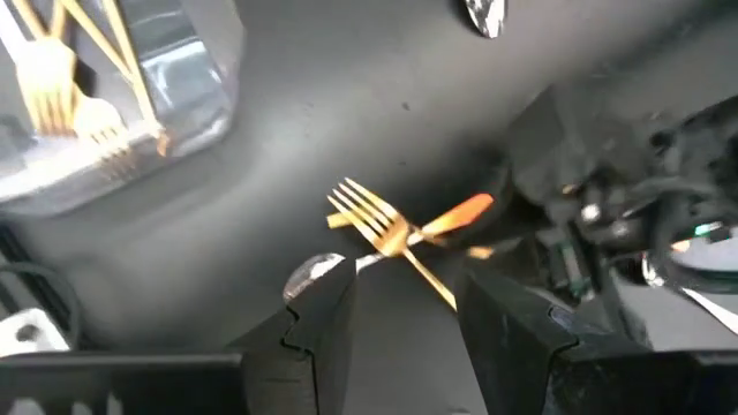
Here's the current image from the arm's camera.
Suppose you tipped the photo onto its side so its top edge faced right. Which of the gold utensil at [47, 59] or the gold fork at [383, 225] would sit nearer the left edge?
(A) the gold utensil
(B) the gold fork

B

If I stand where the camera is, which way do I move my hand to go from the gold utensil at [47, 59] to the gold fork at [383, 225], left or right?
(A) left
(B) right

B

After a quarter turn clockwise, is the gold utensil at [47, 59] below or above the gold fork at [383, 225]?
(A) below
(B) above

B

